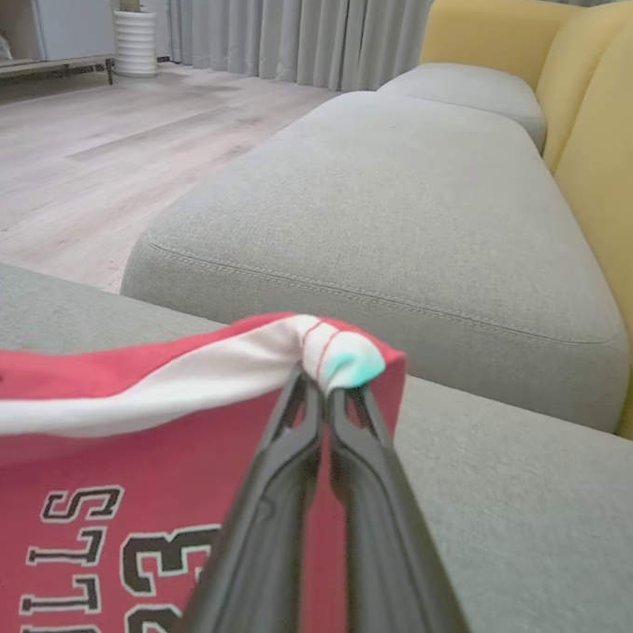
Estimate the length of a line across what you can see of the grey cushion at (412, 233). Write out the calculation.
Real size ~ 50.7 cm
Edge pixels: (213, 177), (608, 288)
Apparent size = sqrt((608 - 213)**2 + (288 - 177)**2) = 410 px
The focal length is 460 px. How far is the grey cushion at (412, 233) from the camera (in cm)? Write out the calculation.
Depth = focal length * real size / apparent size = 460 * 50.7 / 410 = 56.9 cm
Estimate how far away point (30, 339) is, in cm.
28.3
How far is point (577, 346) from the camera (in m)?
0.456
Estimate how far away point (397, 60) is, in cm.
312.3
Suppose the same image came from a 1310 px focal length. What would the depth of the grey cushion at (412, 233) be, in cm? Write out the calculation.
Depth = focal length * real size / apparent size = 1310 * 50.7 / 410 = 162.0 cm
